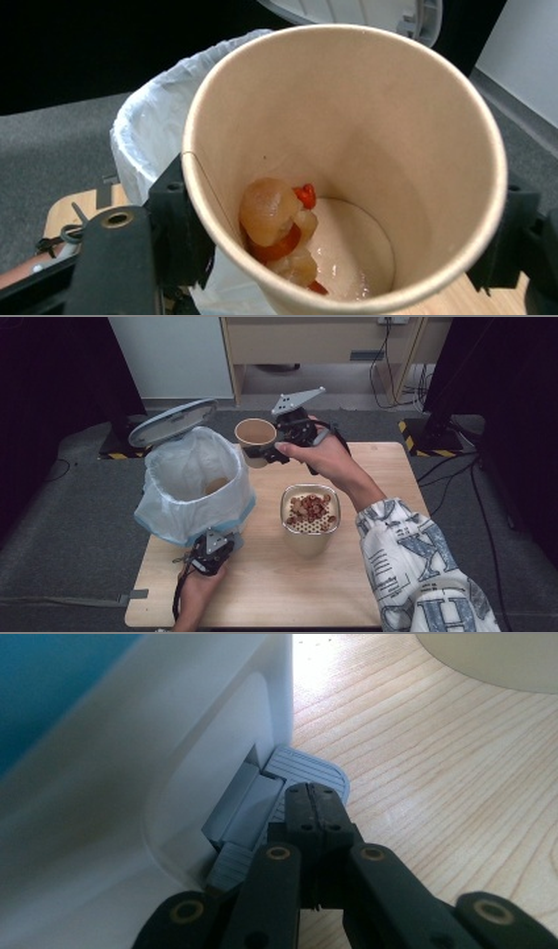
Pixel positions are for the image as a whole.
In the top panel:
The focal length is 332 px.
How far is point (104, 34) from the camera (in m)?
1.122
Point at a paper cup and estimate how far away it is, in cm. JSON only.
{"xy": [343, 161], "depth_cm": 15.4}
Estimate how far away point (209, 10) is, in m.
1.168
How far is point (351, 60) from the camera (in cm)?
10.6
